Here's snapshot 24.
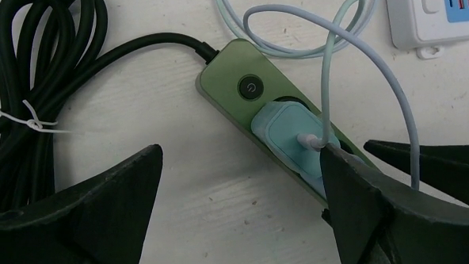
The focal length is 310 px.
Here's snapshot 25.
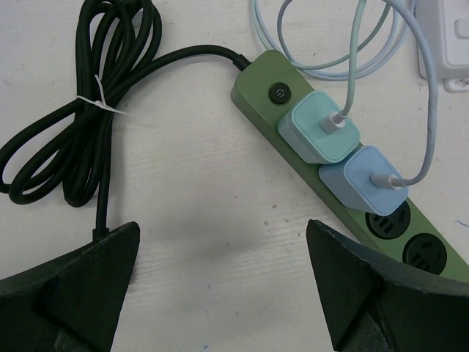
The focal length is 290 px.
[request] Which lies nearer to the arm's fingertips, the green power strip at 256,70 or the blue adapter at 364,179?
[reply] blue adapter
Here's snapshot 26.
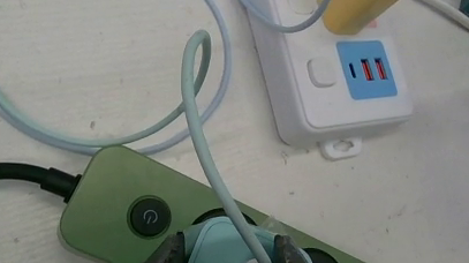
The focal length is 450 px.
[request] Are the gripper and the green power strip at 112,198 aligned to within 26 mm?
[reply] no
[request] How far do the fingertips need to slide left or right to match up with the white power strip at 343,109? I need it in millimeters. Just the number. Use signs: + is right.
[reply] +53
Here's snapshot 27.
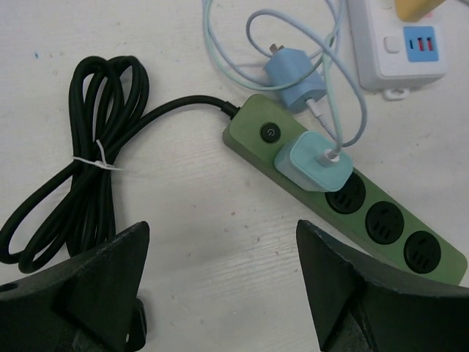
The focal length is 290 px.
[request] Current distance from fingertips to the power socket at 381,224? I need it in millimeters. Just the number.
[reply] 155
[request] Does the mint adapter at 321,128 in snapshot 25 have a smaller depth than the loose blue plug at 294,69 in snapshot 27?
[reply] yes
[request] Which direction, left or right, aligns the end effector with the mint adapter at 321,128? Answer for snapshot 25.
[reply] right
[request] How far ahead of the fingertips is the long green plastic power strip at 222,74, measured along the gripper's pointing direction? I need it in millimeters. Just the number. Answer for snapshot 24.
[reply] 61
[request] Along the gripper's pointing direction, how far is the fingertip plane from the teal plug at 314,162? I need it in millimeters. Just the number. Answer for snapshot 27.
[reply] 48
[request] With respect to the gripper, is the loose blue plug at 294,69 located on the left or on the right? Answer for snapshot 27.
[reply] right
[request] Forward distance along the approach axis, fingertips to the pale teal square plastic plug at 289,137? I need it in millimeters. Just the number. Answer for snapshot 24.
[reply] 12
